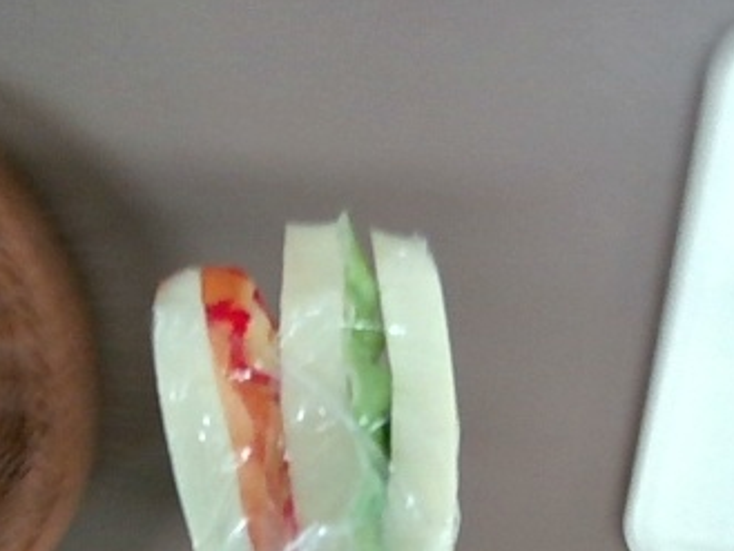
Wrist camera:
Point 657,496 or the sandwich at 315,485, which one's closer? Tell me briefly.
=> The sandwich at 315,485, by the look of it.
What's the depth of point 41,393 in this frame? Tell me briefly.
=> About 0.379 meters from the camera.
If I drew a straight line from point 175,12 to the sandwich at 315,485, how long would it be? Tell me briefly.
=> approx 0.301 meters
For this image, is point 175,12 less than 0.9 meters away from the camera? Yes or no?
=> yes
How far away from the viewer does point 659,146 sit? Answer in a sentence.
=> The camera is 0.370 meters from point 659,146.
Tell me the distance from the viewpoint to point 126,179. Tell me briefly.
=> 0.411 meters.
